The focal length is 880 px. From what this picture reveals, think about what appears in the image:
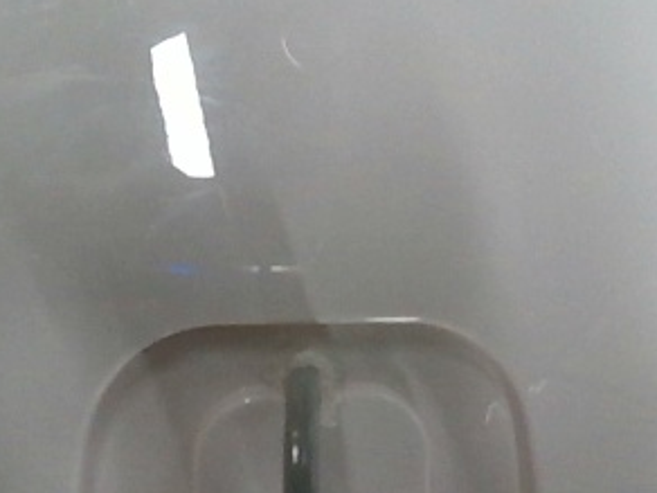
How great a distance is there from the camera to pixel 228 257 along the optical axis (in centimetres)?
19.2

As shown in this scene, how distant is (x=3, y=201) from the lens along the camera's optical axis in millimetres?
183

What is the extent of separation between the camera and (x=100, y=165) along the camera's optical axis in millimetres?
185

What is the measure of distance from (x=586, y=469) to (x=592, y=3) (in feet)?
0.346

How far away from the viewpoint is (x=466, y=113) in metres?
0.193

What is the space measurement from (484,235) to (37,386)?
10.4 centimetres

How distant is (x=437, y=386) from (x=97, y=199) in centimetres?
8.7

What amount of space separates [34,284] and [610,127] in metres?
0.130

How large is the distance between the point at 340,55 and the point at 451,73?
24 mm

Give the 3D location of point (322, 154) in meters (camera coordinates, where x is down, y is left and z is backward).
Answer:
(-0.019, 0.001, -0.191)

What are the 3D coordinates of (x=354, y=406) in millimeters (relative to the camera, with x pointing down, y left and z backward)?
(37, -6, -200)

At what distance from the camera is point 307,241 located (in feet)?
0.634

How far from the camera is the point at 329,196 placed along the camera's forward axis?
192 mm

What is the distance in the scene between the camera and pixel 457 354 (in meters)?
0.201

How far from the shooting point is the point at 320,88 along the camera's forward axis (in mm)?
189

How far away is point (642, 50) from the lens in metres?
0.193

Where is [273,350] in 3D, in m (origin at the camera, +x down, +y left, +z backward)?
(0.024, 0.012, -0.197)
